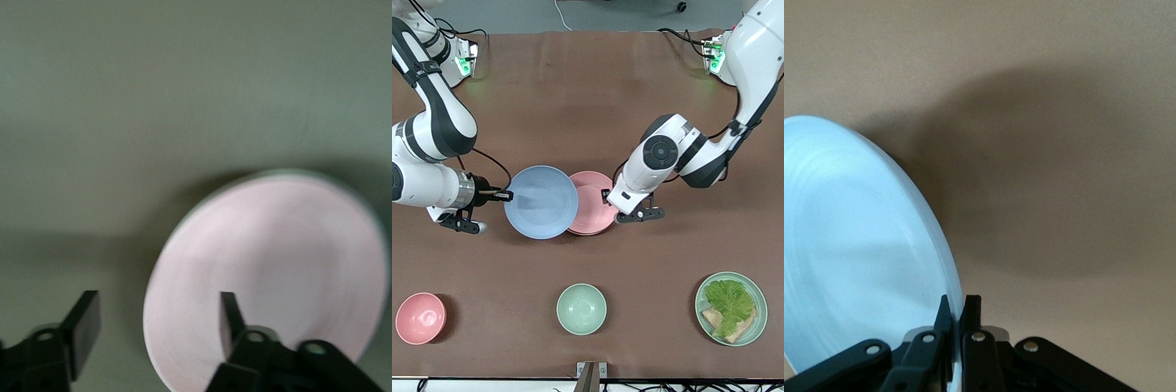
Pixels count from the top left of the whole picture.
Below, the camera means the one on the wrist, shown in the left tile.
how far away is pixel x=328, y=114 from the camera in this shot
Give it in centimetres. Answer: 24.7 cm.
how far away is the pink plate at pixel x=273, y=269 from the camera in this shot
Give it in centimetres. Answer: 24.0 cm.
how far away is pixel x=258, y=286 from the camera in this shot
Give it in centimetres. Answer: 24.2 cm.
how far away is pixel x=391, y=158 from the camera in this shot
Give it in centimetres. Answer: 26.4 cm.
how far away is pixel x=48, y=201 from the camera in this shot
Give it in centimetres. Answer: 22.4 cm.
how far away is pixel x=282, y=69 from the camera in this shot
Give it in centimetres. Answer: 23.6 cm.
